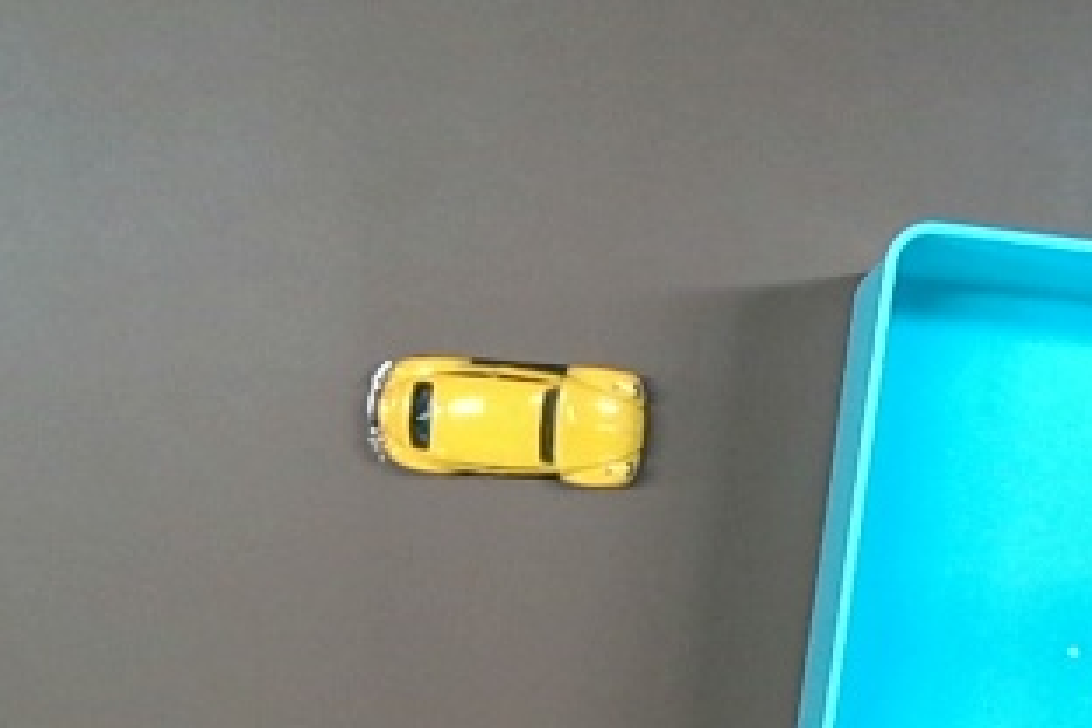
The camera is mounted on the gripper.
Q: how wide the car near x=509, y=418 is?
A: Around 4.2 cm
Q: The length of the car near x=509, y=418 is what?
A: Around 11.1 cm
Q: Between the bin near x=838, y=638 and the car near x=509, y=418, what's the distance?
A: Around 15.5 cm
